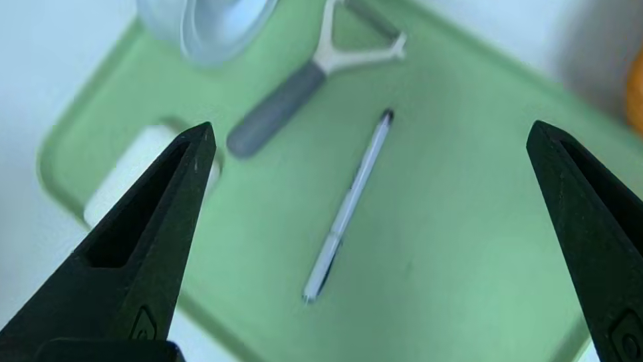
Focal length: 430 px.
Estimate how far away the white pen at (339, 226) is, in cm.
28.9
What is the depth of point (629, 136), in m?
0.27
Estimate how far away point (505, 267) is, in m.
0.28
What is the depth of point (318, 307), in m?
0.29
